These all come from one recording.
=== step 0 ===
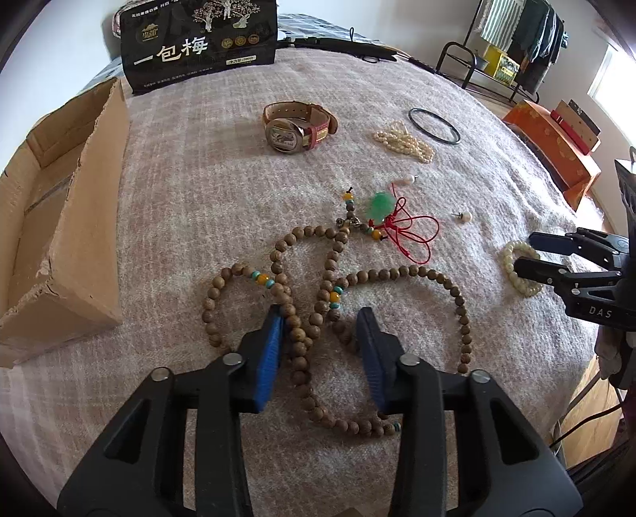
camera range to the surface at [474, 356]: 11.8 centimeters
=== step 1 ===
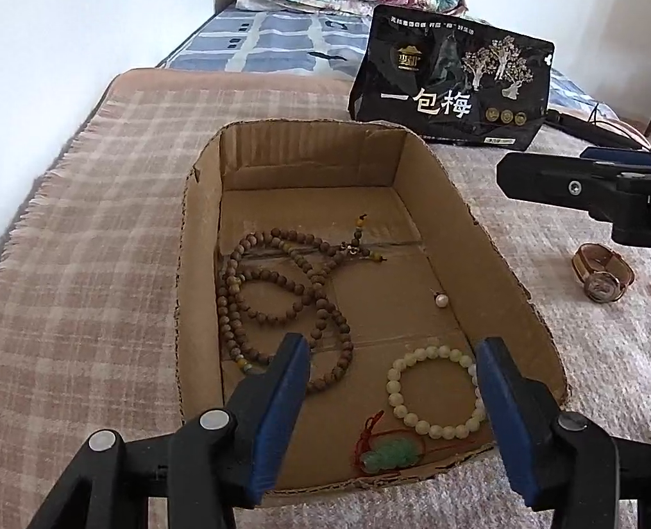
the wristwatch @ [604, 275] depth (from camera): 26.7 centimeters
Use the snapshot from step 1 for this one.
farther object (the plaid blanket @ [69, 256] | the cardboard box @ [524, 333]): the plaid blanket
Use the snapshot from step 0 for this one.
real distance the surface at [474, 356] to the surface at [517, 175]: 25.8 centimeters
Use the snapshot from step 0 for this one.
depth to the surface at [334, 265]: 13.3 centimeters
